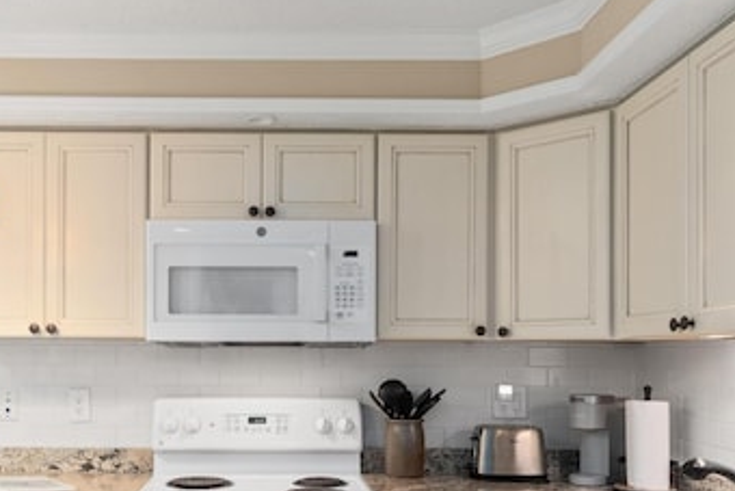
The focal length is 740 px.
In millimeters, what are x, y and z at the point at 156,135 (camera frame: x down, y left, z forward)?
(-391, 758, 2638)

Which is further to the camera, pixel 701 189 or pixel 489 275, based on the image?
pixel 489 275

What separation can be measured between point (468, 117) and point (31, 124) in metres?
1.54

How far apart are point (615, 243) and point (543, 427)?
33.6 inches

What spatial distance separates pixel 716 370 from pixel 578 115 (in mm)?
934

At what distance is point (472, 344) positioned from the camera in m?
2.97

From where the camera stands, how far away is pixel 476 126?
109 inches

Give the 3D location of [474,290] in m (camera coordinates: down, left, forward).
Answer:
(0.17, -0.38, 2.70)

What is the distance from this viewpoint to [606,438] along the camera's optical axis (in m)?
2.69

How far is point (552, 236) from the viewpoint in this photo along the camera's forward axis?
2.62 metres

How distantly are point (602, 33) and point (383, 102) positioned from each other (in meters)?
0.70

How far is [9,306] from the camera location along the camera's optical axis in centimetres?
250

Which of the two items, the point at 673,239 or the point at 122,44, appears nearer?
the point at 673,239

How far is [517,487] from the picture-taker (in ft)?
8.48

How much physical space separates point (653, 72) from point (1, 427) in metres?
2.60

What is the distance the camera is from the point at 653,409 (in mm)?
2400

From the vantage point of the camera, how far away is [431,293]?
8.83 feet

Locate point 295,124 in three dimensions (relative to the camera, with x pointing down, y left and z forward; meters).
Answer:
(-0.42, 0.27, 2.69)

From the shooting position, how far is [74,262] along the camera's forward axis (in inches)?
100

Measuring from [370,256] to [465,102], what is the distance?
0.61m

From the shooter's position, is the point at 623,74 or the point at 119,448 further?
the point at 119,448
